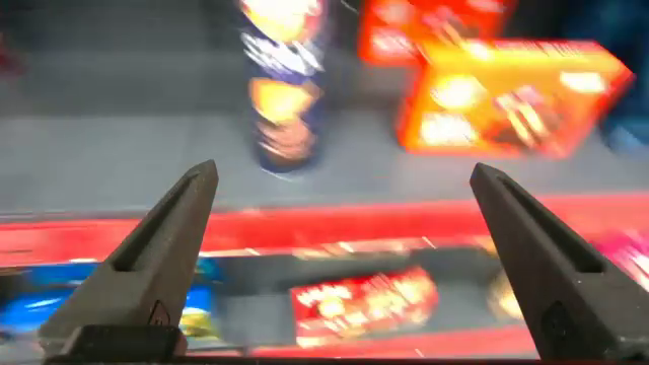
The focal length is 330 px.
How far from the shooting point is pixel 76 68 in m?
0.419

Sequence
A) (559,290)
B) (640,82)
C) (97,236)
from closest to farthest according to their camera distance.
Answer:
(559,290)
(97,236)
(640,82)

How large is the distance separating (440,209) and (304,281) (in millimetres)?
421

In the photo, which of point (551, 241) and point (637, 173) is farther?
point (637, 173)

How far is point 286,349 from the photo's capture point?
0.588 m

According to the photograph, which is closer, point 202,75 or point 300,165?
point 300,165

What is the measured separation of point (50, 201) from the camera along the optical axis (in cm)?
28.6

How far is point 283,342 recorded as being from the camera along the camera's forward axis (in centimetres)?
59.6

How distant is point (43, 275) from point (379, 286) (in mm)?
553

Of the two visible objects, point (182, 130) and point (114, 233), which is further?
point (182, 130)

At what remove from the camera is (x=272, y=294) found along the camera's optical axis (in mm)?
651

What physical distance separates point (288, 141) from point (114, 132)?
0.199m

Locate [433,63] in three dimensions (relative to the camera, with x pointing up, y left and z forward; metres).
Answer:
(0.100, -0.093, 0.278)

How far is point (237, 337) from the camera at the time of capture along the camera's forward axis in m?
0.599

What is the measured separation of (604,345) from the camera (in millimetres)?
63

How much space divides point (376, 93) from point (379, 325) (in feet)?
1.310

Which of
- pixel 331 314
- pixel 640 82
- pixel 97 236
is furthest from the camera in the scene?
pixel 331 314

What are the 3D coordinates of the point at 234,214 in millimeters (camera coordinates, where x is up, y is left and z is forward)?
(-30, 80, 301)

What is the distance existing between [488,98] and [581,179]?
5.77 inches

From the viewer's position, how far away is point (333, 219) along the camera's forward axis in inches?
12.25

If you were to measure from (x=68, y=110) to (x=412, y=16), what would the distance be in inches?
16.88

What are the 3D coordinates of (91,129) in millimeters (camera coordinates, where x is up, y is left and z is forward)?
(56, 246, 350)

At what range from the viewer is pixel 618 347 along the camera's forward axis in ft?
0.199
